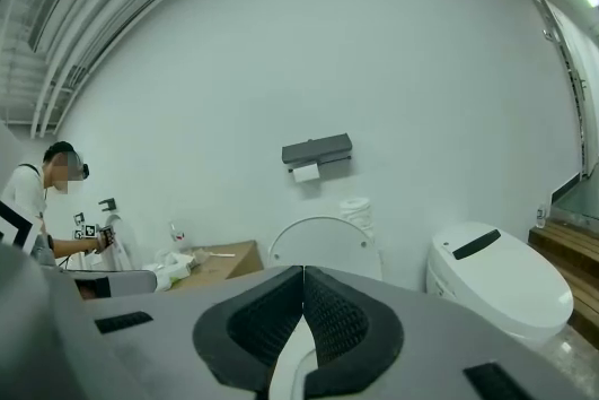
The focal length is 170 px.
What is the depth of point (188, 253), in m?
0.749
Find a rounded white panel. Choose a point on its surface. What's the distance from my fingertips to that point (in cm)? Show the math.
Where the fingertips would meet: pixel (293, 264), depth ≈ 10.7 cm
Rounded white panel: pixel (327, 243), depth ≈ 50.0 cm
Forward = object depth - fingertip depth = 50.0 - 10.7 = 39.3 cm
Right of the fingertips ≈ 7.9 cm
Down from the fingertips ≈ 12.7 cm
Total distance = √(forward² + right² + down²) = √(39.3² + 7.9² + 12.7²) = 42.0 cm
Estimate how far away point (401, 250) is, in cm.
77.0
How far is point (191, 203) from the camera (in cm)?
86.4
